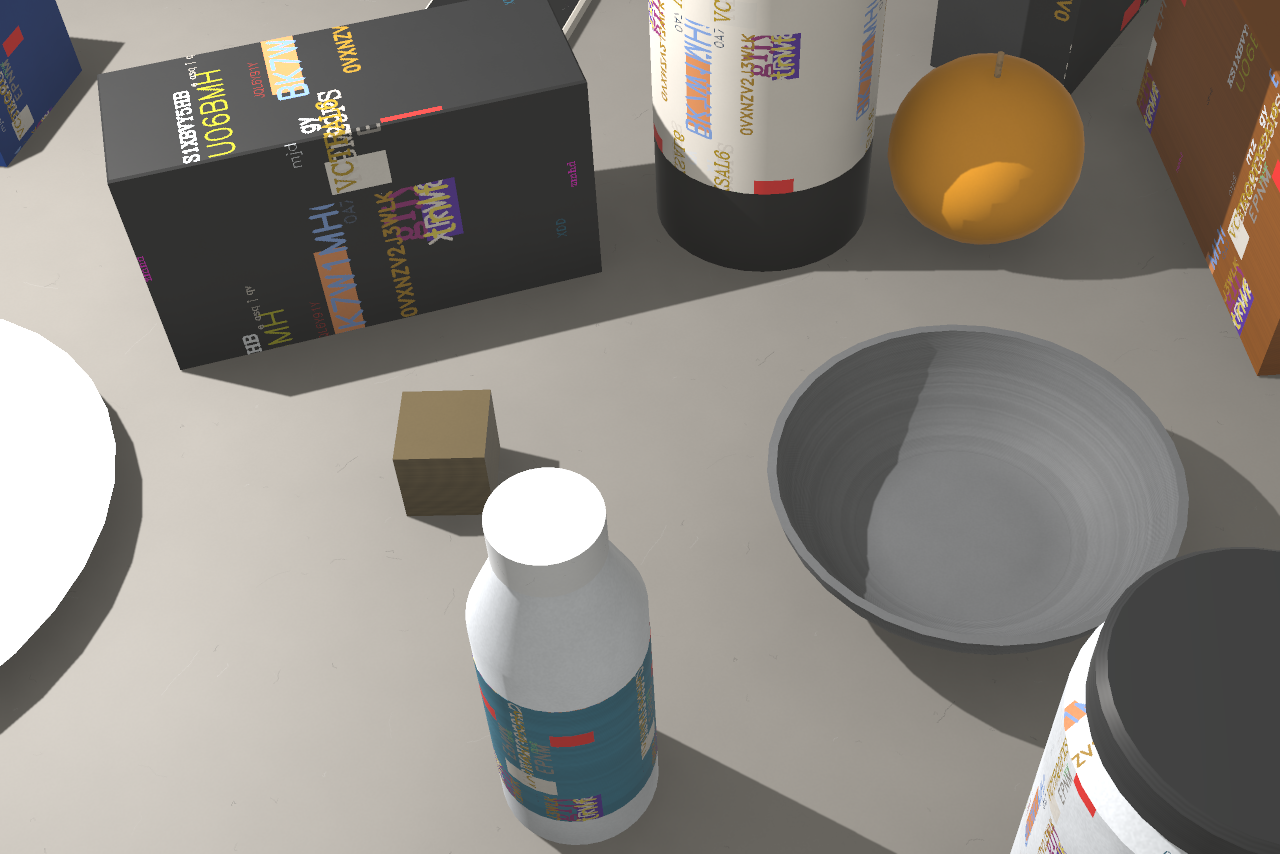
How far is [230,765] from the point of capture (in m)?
0.462

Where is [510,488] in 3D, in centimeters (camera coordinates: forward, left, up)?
(36.6, 3.2, -1.5)

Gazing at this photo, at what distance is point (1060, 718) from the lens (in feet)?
1.052

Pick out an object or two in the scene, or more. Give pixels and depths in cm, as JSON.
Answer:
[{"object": "bowl", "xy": [975, 487], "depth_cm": 51.8}, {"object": "box", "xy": [353, 174], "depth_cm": 53.2}]

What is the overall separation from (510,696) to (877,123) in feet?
1.212

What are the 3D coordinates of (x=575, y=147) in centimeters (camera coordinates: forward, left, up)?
(55.3, 2.4, 10.3)

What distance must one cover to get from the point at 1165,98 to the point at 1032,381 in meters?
0.179

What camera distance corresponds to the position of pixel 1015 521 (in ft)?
1.664

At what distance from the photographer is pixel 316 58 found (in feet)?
1.798

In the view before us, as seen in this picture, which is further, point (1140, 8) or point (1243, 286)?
point (1140, 8)

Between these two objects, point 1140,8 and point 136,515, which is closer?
point 136,515

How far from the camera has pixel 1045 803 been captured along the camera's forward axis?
13.09 inches

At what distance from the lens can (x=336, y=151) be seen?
0.523 meters

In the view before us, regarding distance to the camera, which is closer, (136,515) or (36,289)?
(136,515)

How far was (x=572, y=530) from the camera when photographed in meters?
0.357

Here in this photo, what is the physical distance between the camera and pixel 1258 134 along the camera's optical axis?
53.7cm

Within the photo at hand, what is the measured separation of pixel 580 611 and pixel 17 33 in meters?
0.445

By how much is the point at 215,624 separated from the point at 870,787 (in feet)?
0.722
